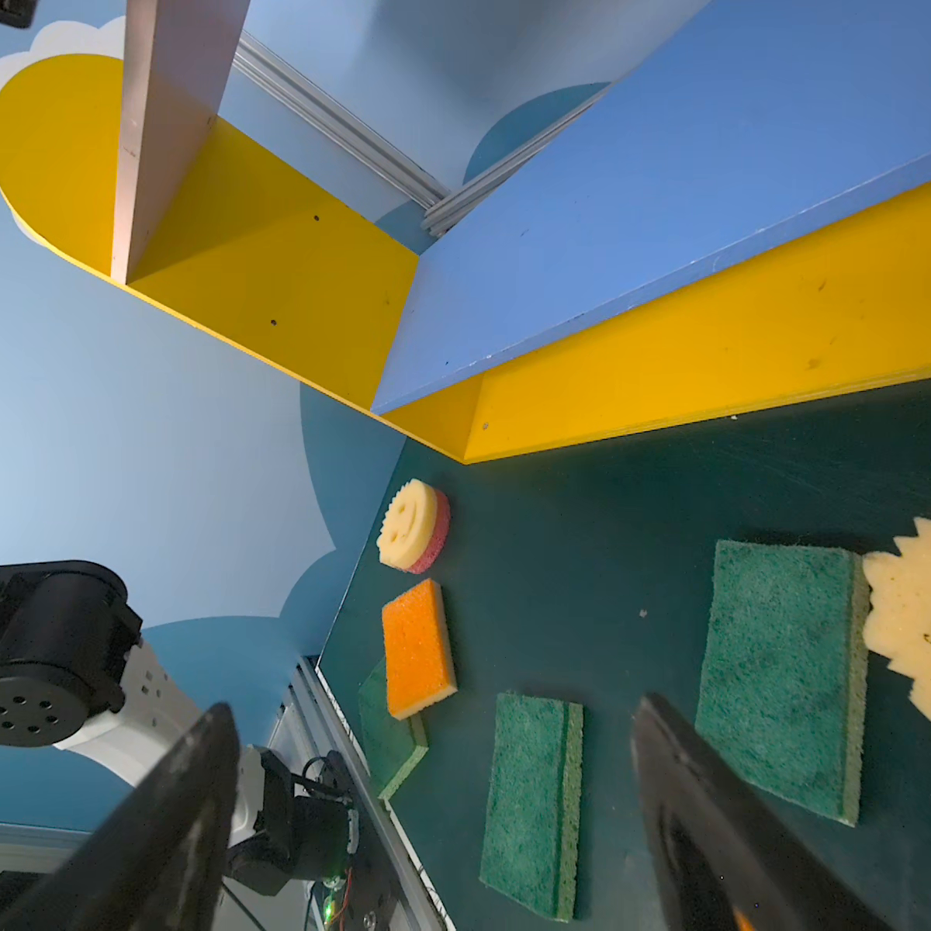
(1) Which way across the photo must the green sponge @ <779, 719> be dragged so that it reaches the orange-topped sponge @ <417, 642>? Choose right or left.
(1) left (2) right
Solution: 1
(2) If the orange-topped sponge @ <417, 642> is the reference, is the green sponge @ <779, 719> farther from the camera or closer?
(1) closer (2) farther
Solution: 1
